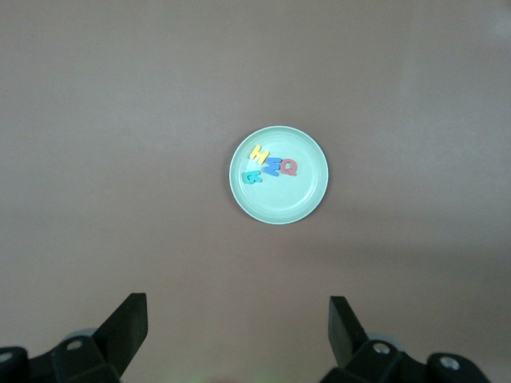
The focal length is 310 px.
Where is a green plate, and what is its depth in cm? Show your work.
Position in the image: (299, 199)
Endpoints: (228, 175), (328, 175)
Span in pixels = 328 − 228 = 100 px
Real span ≈ 20.2 cm
Depth = focal length × real span ÷ span in pixels = 310 × 20.2 ÷ 100 = 62.6 cm
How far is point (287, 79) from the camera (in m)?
0.630
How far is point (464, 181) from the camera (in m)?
0.644
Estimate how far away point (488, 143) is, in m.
0.633
